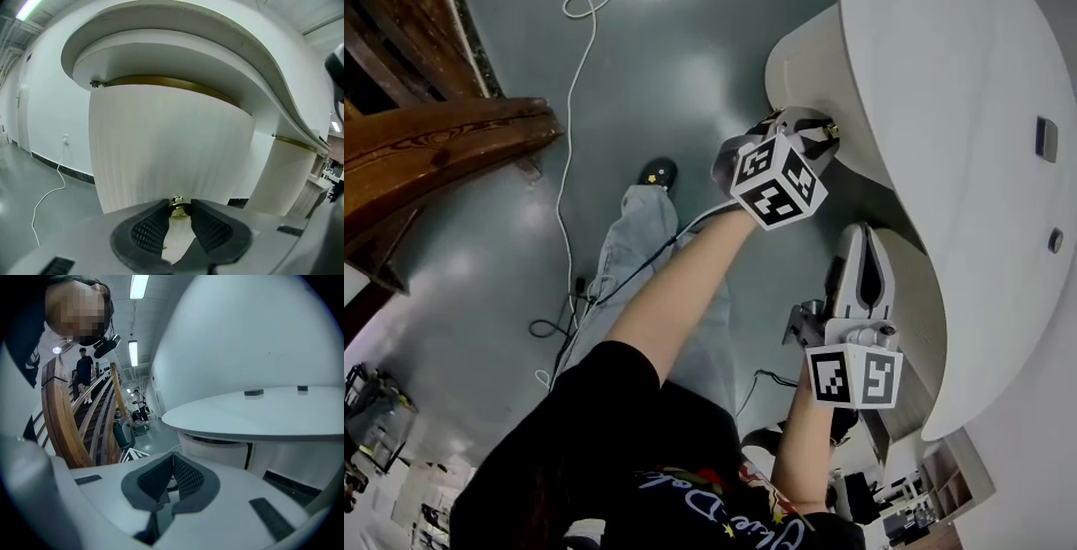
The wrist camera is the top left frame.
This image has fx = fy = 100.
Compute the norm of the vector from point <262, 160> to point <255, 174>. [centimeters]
About 15.8 cm, straight-line.
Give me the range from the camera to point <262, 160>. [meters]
Around 0.695 m.
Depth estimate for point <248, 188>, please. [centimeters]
The depth is 75.5 cm.
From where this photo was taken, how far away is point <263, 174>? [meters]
Close to 0.452 m.
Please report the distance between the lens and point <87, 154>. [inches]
Close to 30.7 in.
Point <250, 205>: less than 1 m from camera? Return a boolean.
True
